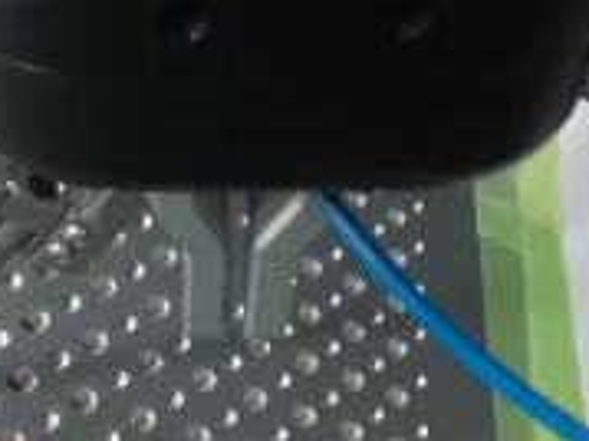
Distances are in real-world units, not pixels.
dist the spot at pixel (557, 373) to the spot at pixel (106, 241)?
29.1 cm.
Report the depth value at the spot at pixel (172, 251).
33.9 cm.
Hey, which is nearer the camera, the spot at pixel (537, 370) or the spot at pixel (106, 241)?
The spot at pixel (106, 241).
How far is the spot at pixel (577, 143) from where the picture was taken?
50.6 cm.
Can you tell me which is farther away, the spot at pixel (528, 422) or the spot at pixel (21, 294)?
The spot at pixel (528, 422).
How far into the scene is the spot at pixel (557, 373), counting from the camera?
42.6 cm.
distance the spot at pixel (21, 294) and the spot at pixel (172, 251)
6.1 cm.
Tell me how far it is between the spot at pixel (537, 370) and the spot at pixel (577, 143).
13.5 cm.
